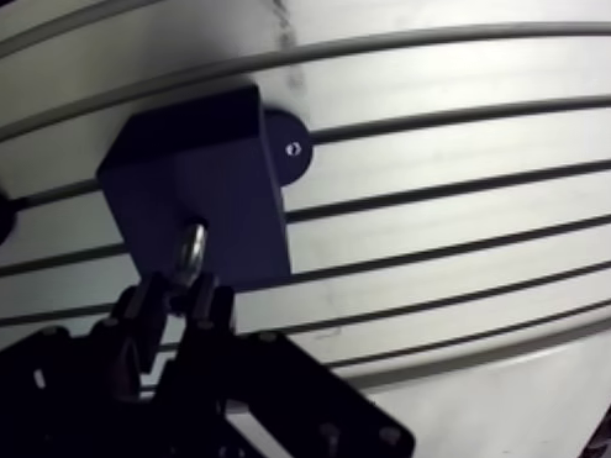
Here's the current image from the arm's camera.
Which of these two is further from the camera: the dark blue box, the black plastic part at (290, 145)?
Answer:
the black plastic part
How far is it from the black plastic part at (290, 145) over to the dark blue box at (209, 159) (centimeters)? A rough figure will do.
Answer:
7 centimetres
